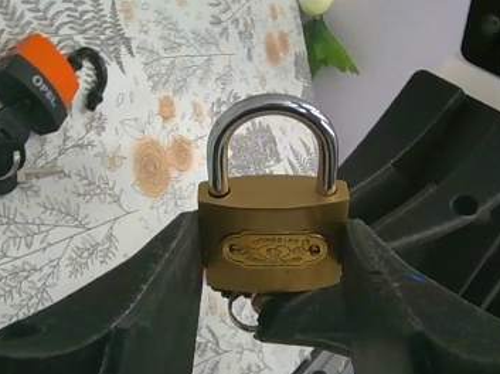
Q1. If the orange-and-black lock were picked up and set down right beside the brass padlock, would it have moved mostly away from the camera or toward the camera? Format: JSON
A1. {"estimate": "toward the camera"}

Q2. Trimming the picture strip by strip from its top, does the orange-and-black lock survive longer than the brass padlock? Format: JSON
A2. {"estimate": "no"}

Q3. In a camera coordinate system whose z axis points into the scene, would the orange-and-black lock sit at a higher z than the brass padlock? Format: JSON
A3. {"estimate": "yes"}

Q4. Supposing the image were spun a quarter turn twice, would the brass padlock lie to the left or right of the orange-and-black lock? Format: JSON
A4. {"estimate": "left"}

Q5. If I tell someone standing where the camera is to look left of the orange-and-black lock to find the brass padlock, is that correct advice? Format: JSON
A5. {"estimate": "no"}

